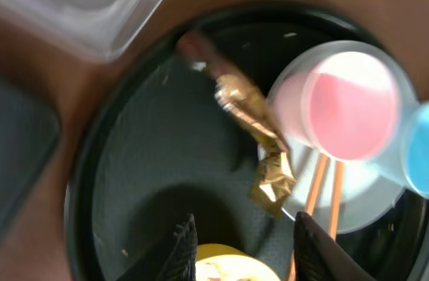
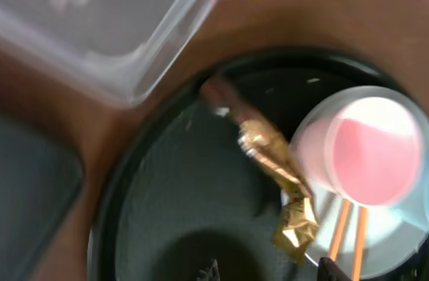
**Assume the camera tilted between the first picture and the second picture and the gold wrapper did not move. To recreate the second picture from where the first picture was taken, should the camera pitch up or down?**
up

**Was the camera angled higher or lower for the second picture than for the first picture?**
higher

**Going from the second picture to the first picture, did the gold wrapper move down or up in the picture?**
up

